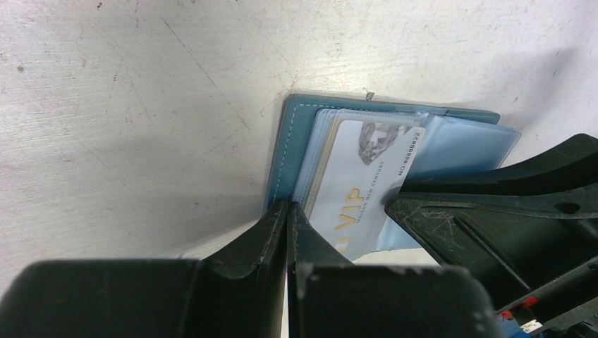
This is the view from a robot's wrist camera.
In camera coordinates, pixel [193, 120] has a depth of 11.2 centimeters.
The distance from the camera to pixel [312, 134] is 13.2 centimeters.
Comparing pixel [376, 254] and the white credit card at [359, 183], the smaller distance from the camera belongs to the white credit card at [359, 183].
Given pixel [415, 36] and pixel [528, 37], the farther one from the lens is pixel [528, 37].
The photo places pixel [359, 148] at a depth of 14.3 centimeters.
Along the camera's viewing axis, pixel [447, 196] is 15.9 centimeters out.
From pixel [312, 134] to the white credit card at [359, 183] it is 4.1 centimeters.
